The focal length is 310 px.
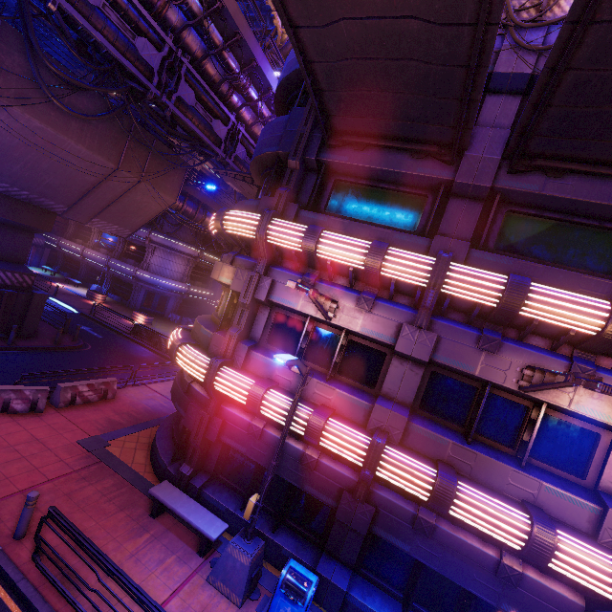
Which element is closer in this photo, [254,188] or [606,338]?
[606,338]

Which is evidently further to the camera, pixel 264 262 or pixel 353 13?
pixel 264 262

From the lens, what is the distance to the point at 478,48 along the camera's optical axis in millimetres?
5254

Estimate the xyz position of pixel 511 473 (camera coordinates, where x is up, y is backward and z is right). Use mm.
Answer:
(-3845, -7012, 4700)

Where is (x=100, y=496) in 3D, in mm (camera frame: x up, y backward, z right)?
(-5582, -8953, -6001)

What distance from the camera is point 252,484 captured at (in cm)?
964

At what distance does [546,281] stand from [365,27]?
667 centimetres

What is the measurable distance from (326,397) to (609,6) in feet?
29.0

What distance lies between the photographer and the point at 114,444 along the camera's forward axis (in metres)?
11.4

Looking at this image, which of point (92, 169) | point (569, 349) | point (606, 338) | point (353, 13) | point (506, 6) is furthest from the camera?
point (92, 169)

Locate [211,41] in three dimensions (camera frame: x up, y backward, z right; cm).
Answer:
(1211, -1402, -431)

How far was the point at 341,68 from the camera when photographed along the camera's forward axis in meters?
6.98

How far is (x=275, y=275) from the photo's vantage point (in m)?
9.64

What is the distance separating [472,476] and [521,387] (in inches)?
94.8

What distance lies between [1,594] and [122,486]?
3500 millimetres

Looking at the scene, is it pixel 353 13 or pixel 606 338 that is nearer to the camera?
pixel 353 13

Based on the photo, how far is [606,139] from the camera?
20.7 ft

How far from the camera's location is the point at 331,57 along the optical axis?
22.3ft

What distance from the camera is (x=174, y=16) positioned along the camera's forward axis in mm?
13695

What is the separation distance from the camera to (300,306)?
925 cm

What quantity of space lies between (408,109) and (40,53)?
12.7 m

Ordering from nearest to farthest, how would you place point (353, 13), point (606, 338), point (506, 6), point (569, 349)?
1. point (353, 13)
2. point (606, 338)
3. point (569, 349)
4. point (506, 6)

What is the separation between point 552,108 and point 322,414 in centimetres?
830
